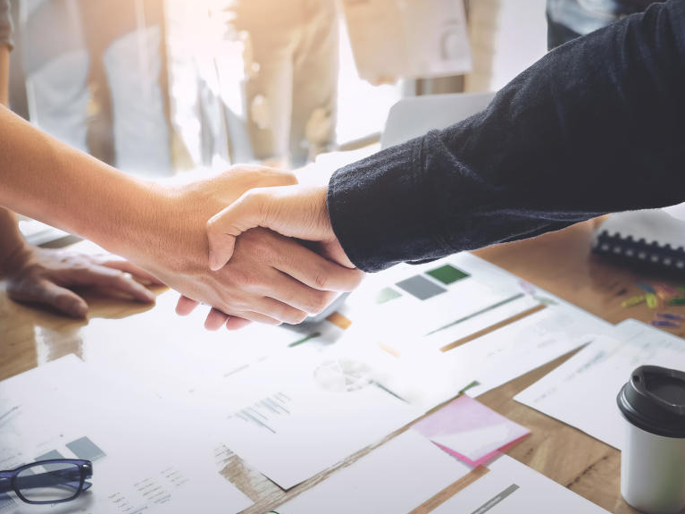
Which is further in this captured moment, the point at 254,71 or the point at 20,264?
the point at 254,71

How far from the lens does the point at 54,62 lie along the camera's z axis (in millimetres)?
2394

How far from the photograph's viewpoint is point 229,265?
0.97m

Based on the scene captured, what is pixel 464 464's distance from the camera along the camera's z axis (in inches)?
30.5

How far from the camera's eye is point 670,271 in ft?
3.87

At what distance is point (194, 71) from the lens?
211cm

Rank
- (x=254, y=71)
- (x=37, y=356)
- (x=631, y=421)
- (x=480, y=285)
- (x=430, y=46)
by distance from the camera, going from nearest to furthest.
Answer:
(x=631, y=421) < (x=37, y=356) < (x=480, y=285) < (x=430, y=46) < (x=254, y=71)

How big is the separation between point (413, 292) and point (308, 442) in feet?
1.23

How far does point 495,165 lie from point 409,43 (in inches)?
41.4

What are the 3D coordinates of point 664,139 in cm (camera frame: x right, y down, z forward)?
(31, -11, 69)

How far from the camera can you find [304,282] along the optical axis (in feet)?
3.18

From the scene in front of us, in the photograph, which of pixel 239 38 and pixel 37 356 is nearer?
pixel 37 356

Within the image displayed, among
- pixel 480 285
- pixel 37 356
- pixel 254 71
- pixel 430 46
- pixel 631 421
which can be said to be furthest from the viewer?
pixel 254 71

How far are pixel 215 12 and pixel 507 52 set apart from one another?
82 centimetres

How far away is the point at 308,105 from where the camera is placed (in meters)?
2.06

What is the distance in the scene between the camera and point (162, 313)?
1074mm

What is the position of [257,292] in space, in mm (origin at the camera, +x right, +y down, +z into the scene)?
(-114, 48, 979)

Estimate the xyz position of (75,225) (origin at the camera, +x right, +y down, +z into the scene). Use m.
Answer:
(-0.34, -0.04, 0.93)

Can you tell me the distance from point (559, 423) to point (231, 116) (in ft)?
4.84

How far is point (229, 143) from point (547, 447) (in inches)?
59.5

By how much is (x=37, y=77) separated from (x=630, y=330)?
2.10 metres

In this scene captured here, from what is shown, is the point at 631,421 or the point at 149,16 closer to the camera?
the point at 631,421

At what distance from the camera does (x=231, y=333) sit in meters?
1.02
